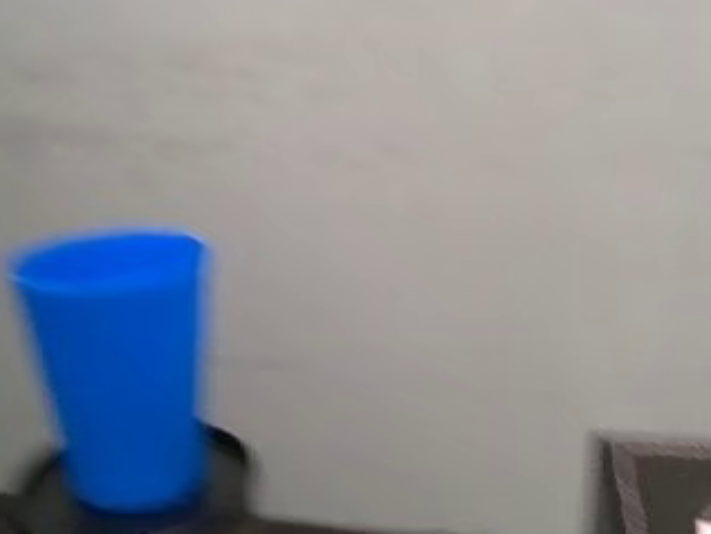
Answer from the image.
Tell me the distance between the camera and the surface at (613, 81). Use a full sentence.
The image puts the surface at (613, 81) at a depth of 63.8 cm.
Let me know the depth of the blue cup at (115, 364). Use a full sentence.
As far as I can tell, the blue cup at (115, 364) is 26.3 cm from the camera.
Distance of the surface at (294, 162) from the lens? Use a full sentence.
Measured from the camera, the surface at (294, 162) is 69.1 cm away.
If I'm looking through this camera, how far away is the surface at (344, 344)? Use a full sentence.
The camera is separated from the surface at (344, 344) by 73.3 cm.
